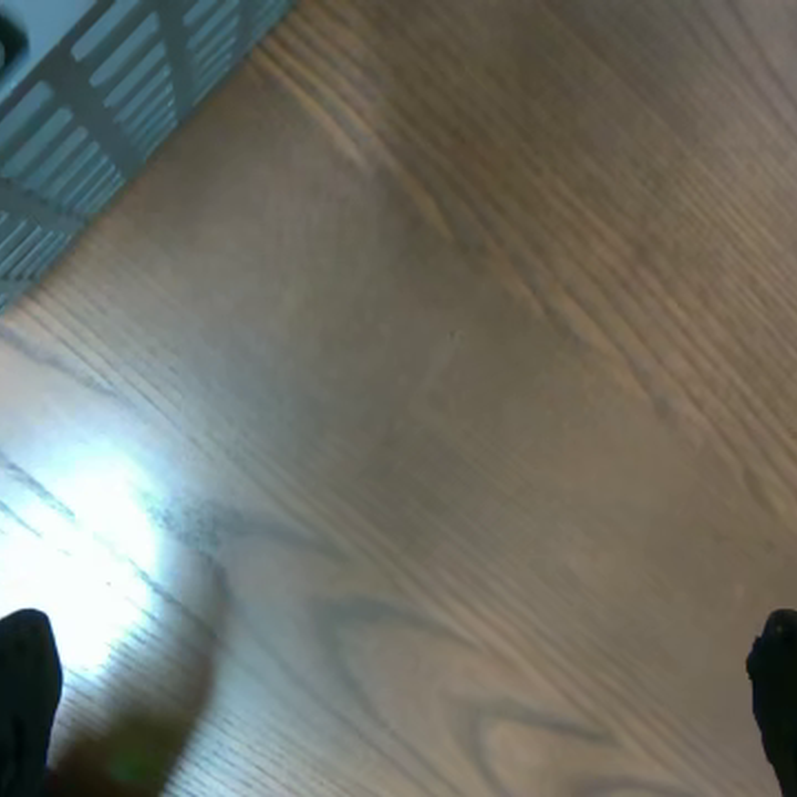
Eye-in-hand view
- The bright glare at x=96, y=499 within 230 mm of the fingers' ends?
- No.
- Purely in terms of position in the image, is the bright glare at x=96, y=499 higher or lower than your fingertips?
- Higher.
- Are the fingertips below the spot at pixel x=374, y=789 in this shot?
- No.
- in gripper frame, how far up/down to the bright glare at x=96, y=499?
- 147 mm down.
